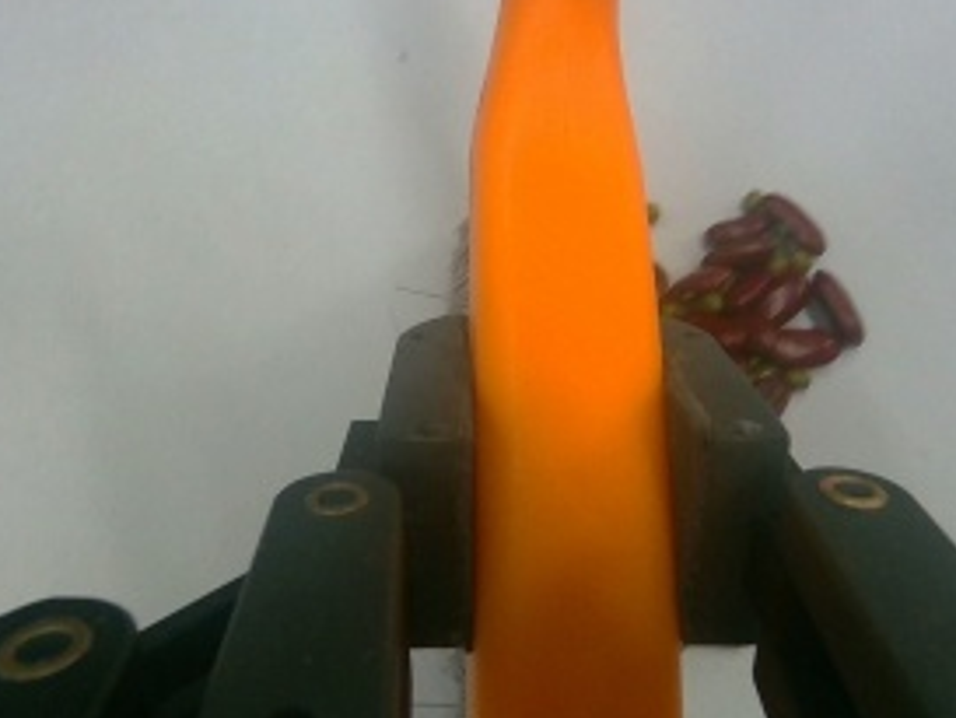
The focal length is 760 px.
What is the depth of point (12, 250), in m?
0.18
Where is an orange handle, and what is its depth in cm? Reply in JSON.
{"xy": [572, 681], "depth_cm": 7.8}
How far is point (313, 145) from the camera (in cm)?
18.0
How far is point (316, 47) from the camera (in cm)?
18.8
